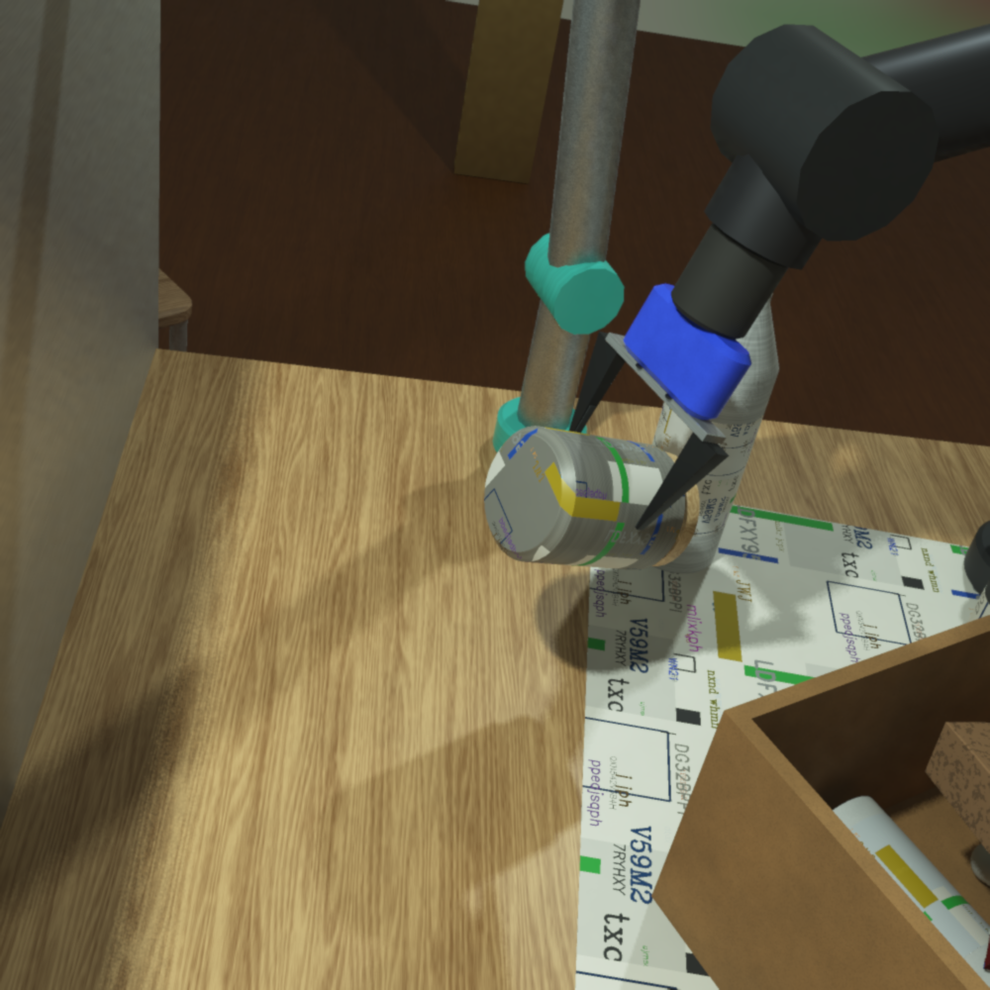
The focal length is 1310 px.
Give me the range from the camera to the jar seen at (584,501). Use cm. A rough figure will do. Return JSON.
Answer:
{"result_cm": 79}
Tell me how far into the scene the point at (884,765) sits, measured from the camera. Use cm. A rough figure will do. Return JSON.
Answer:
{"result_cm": 85}
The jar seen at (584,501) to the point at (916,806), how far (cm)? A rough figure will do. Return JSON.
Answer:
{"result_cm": 34}
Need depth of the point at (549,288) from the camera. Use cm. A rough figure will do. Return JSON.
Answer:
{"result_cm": 105}
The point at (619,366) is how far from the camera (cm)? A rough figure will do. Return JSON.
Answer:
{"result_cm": 85}
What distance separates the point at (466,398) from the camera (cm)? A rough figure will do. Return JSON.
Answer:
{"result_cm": 123}
